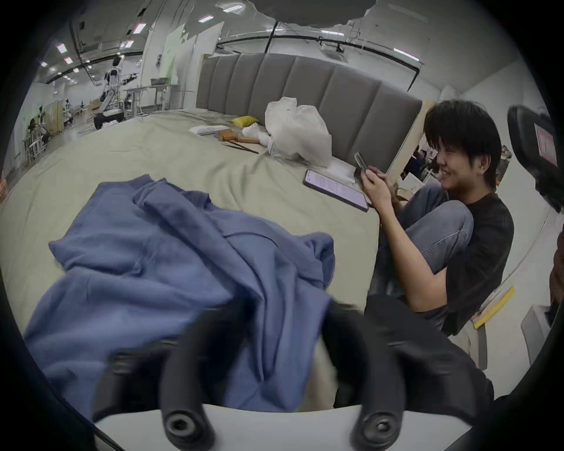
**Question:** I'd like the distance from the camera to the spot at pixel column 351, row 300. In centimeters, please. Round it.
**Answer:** 17 cm

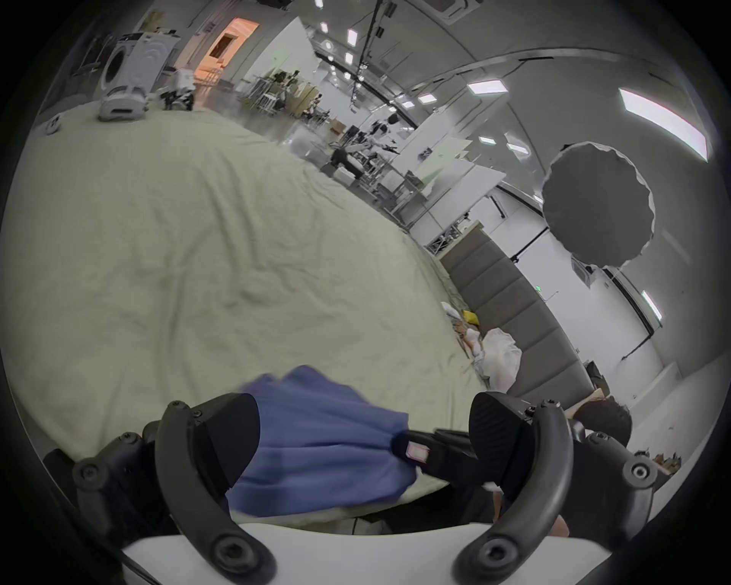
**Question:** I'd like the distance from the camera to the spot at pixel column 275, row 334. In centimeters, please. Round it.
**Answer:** 26 cm

